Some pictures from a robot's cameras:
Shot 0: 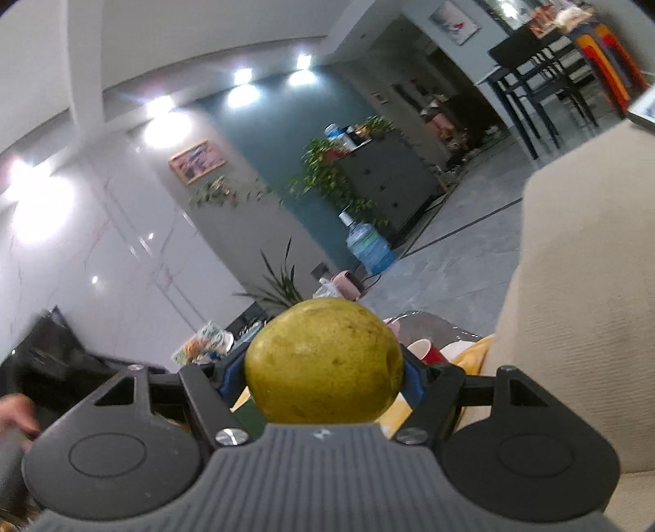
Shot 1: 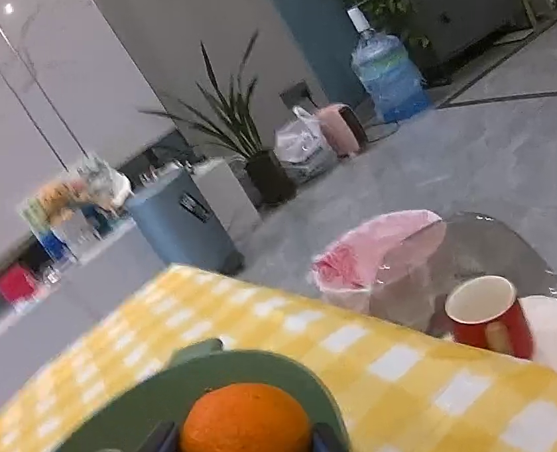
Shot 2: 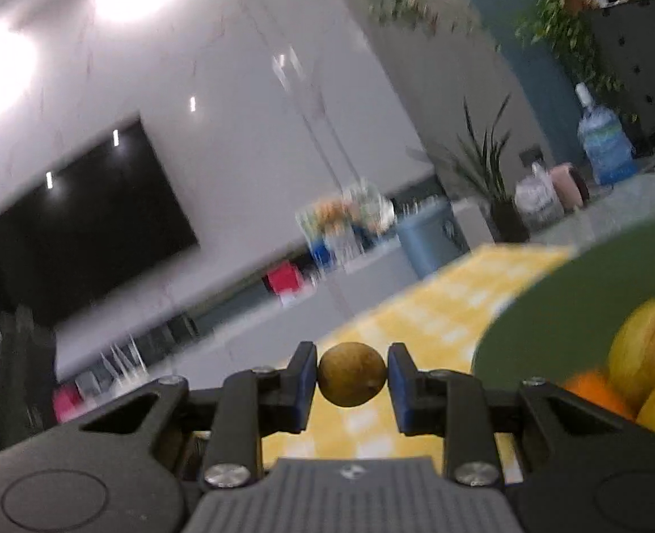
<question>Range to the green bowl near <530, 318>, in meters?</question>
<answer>0.23</answer>
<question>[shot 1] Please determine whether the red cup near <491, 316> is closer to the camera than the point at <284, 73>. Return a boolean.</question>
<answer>True</answer>
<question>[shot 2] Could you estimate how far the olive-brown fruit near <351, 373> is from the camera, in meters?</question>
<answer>0.12</answer>
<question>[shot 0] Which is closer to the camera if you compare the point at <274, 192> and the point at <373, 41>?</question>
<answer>point at <274, 192></answer>
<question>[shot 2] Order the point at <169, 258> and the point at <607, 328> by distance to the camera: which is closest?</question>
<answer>point at <607, 328></answer>
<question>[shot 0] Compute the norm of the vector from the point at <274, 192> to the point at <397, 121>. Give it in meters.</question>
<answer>2.37</answer>
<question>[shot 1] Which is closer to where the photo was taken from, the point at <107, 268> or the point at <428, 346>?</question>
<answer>point at <428, 346></answer>
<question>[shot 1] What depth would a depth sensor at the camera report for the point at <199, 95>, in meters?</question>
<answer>2.19</answer>
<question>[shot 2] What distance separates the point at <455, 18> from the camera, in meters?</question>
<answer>2.07</answer>
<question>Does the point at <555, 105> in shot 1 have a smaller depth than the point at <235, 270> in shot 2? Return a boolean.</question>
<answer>True</answer>
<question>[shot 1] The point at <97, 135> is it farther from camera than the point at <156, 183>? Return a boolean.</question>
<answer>True</answer>
